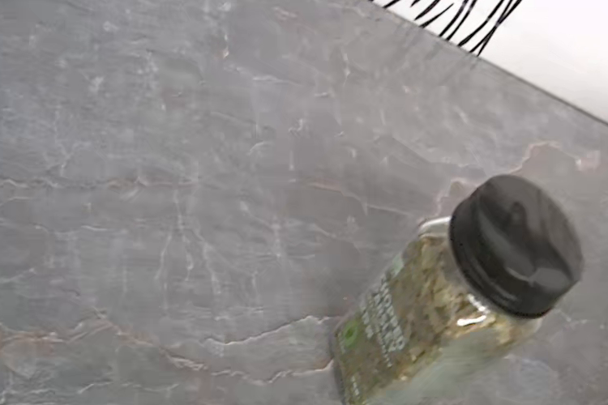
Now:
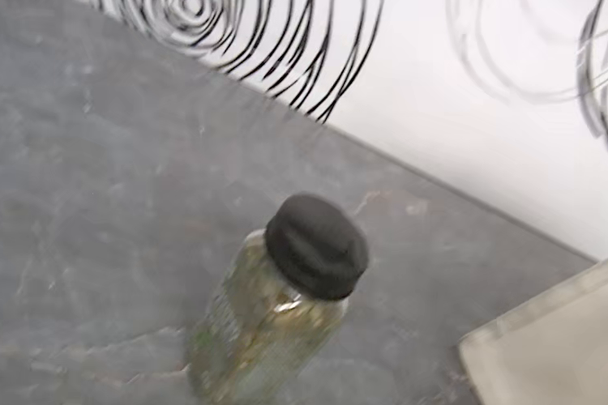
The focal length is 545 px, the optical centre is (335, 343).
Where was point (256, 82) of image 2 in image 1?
[404, 9]
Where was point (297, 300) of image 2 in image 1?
[484, 314]
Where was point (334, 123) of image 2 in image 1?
[491, 56]
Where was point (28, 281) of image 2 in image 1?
[168, 262]
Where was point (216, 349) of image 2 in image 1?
[370, 353]
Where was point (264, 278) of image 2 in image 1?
[443, 281]
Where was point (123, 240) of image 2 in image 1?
[264, 211]
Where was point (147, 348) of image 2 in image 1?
[289, 341]
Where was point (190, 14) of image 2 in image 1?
out of view
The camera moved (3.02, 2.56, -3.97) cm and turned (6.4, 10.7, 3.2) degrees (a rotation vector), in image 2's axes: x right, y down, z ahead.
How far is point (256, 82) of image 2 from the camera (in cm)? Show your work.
In image 1: (404, 9)
Lens distortion: small, but non-square pixels can throw off triangulation
Depth ≈ 48.8 cm
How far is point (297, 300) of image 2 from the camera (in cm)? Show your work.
In image 1: (484, 314)
Lens distortion: small
Without the rotation = (484, 314) rotated by (-6.4, -10.7, -3.2) degrees = (379, 370)
Shift in x = 379 - 297 = 82 px
Pixels from centre = 379 - 335 = 44 px
Depth = (focal length · move right - pixels from centre · move ahead) / shift = (545 · 3.02 - 44 · (-3.97)) / 82 = (1645.9 - (-174.68)) / 82 = 1820.58 / 82 = 22.2 cm
